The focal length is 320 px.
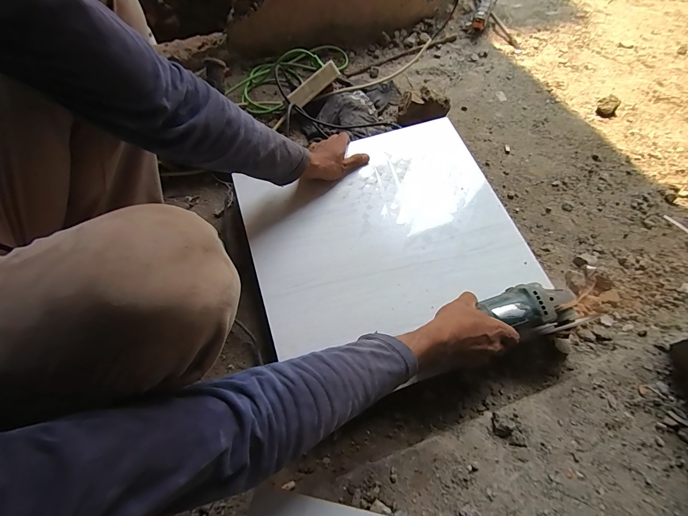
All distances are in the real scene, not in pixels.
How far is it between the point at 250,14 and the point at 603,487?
128.6cm

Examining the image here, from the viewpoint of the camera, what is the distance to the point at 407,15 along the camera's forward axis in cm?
103.6

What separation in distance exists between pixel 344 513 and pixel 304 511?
50mm

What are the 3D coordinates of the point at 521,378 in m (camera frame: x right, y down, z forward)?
(0.308, 0.208, 0.551)

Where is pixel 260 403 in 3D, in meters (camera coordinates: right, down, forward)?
(-0.080, 0.139, 0.304)

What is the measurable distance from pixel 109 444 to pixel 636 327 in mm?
789

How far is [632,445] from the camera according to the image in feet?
1.515

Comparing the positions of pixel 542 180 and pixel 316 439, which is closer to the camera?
pixel 316 439

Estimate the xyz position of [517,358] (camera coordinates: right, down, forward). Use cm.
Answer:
(31.3, 18.2, 57.3)

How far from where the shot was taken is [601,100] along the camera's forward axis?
2.901 feet

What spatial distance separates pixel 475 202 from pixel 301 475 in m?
0.585

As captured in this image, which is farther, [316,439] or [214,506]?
[214,506]

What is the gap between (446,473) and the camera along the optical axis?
0.437 metres

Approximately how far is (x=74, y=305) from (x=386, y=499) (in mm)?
429

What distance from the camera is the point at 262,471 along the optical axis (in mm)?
292

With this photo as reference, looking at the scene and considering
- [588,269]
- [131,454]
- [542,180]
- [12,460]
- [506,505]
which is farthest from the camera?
[542,180]

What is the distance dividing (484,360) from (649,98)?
1043 millimetres

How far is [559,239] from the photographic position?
2.256 feet

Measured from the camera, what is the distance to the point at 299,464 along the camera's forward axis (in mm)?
501

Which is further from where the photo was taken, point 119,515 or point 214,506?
point 214,506

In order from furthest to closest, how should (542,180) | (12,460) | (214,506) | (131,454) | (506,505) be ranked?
(542,180)
(214,506)
(506,505)
(131,454)
(12,460)

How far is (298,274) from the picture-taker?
1.912ft

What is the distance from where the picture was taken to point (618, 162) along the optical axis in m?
0.792
